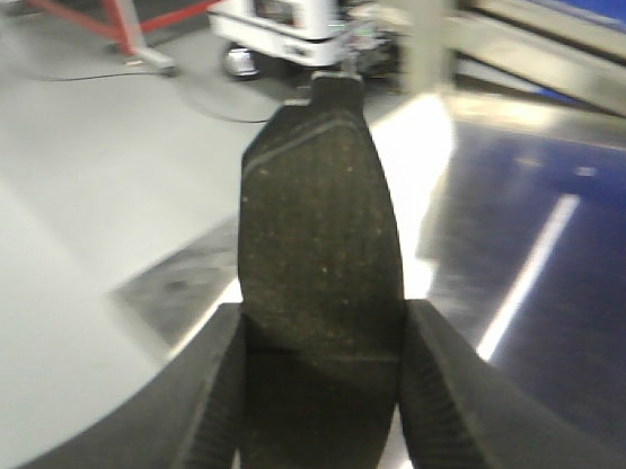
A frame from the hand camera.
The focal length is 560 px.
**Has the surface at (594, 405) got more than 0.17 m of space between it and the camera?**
Yep

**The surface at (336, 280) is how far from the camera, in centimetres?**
Estimated at 11.5 cm.

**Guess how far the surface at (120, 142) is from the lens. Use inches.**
About 91.4 in.

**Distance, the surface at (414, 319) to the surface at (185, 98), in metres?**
roughly 2.635 m

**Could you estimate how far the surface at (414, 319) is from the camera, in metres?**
I'd say 0.109 m.

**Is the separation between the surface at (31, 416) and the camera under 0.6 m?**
Nope

